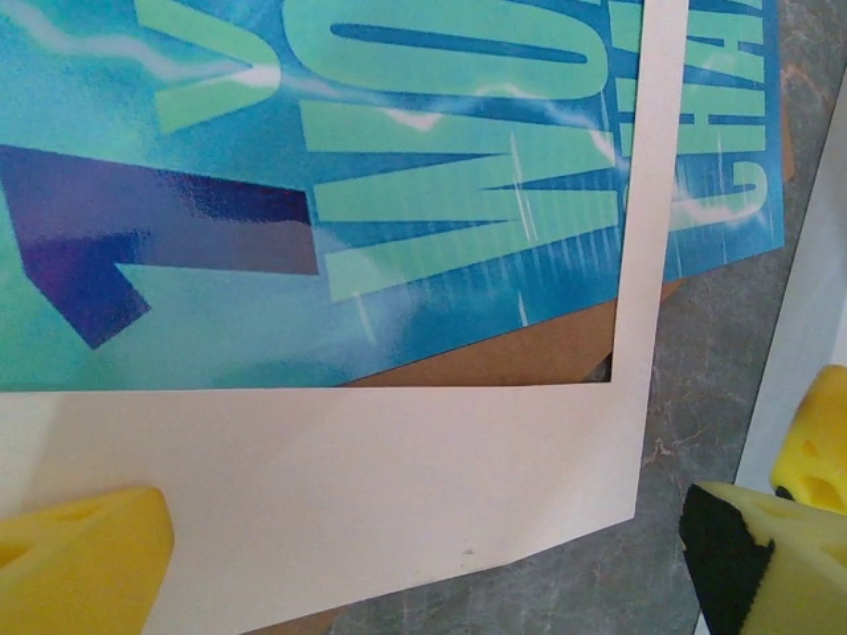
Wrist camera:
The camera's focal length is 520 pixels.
Does the end effector need a leftward or rightward shift to align with the brown backing board located at (530, 360)?
Right.
